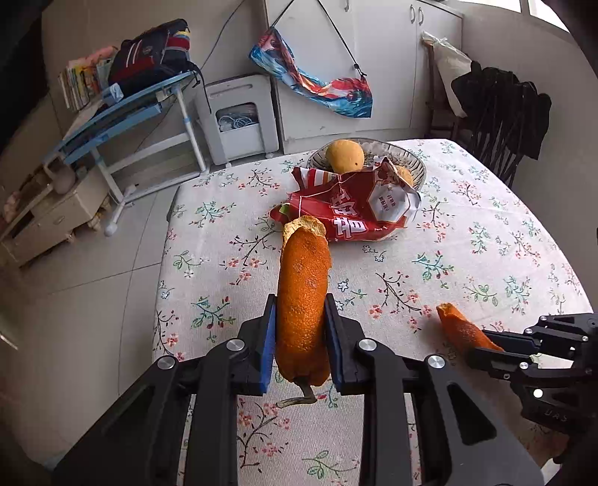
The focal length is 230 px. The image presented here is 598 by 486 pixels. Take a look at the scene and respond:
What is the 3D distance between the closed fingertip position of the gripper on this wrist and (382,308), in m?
0.08

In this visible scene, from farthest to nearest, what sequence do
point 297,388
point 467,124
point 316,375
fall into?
point 467,124, point 297,388, point 316,375

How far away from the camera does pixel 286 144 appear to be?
113.9 centimetres

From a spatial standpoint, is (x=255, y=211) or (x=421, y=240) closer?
(x=421, y=240)

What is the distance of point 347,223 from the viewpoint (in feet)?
0.62

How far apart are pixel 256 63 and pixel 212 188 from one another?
832 millimetres

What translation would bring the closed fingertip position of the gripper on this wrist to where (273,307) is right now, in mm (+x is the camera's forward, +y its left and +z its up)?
(-24, 11, 4)

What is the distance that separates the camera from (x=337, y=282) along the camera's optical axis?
18.5 centimetres

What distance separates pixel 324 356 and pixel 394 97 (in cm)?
137.5

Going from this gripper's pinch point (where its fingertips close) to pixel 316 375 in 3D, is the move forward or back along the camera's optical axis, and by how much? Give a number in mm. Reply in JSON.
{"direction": "back", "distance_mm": 36}

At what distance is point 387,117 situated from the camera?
111.5 centimetres

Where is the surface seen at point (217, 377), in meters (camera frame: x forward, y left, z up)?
(0.061, 0.025, -0.042)

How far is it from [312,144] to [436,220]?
1.08 m

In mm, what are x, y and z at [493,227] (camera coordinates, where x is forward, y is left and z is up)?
(202, -237, 19)

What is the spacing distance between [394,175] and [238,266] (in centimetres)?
16.3

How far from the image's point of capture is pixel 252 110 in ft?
3.14

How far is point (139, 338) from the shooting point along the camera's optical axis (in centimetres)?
58.5

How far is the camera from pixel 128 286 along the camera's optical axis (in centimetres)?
72.3

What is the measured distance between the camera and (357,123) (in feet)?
3.67

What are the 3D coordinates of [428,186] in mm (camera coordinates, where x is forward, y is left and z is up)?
(258, -170, 73)

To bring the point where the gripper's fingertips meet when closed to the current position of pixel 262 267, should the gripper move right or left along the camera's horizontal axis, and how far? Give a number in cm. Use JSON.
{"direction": "left", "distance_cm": 3.0}

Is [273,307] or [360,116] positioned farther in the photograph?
[360,116]

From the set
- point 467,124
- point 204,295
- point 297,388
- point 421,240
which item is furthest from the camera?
point 467,124

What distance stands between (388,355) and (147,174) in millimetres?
1559

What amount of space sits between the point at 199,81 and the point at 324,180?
3.071ft

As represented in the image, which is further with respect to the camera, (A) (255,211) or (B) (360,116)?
(B) (360,116)

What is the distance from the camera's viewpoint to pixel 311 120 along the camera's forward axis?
1053 mm
